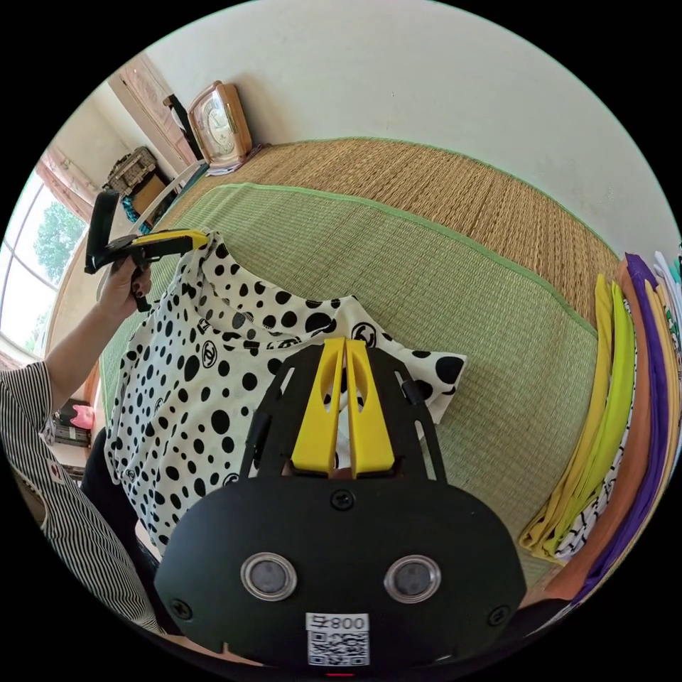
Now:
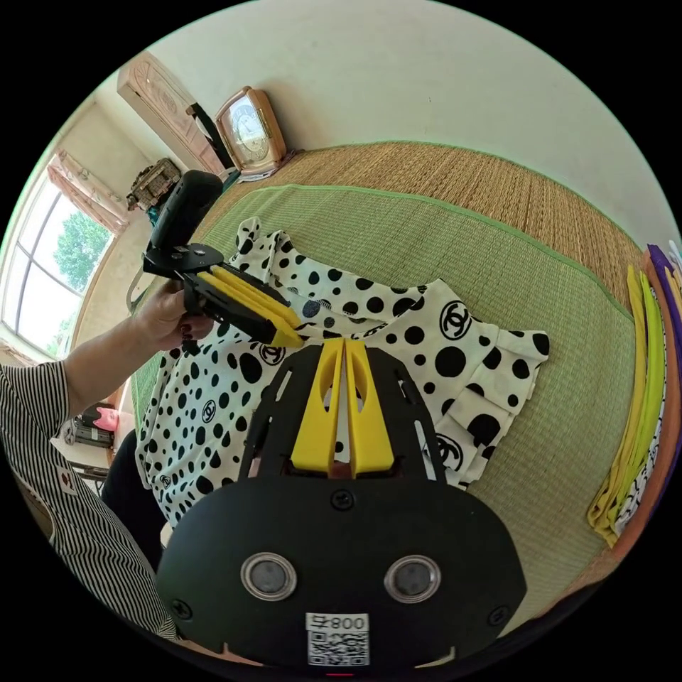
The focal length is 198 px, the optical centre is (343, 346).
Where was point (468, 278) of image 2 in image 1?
[390, 288]
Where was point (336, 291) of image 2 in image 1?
[259, 304]
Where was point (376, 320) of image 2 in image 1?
[290, 334]
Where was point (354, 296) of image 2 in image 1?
[273, 310]
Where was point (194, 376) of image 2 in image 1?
[148, 377]
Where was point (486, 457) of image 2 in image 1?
hidden
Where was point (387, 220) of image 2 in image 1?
[322, 225]
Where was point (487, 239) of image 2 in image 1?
[422, 244]
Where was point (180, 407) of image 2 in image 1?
[138, 405]
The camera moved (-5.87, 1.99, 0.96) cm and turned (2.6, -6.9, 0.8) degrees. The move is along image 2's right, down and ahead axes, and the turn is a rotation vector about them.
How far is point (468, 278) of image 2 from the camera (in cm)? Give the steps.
Match in image 1: (390, 288)
Lens distortion: too large to triangulate
Estimated depth ≈ 16.8 cm
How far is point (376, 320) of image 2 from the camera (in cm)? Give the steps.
Match in image 1: (290, 334)
Lens distortion: small
Without the rotation = (290, 334) rotated by (-2.6, 6.9, -0.8) degrees = (315, 344)
Shift in x = 315 - 376 = -61 px
Pixels from centre = 315 - 343 = -28 px
Depth = (focal length * move right - pixels from centre * move ahead) / shift = (198 * (-5.87) - (-28) * 0.96) / (-61) = (-1162.26 - (-26.88)) / (-61) = -1135.38 / (-61) = 18.6 cm
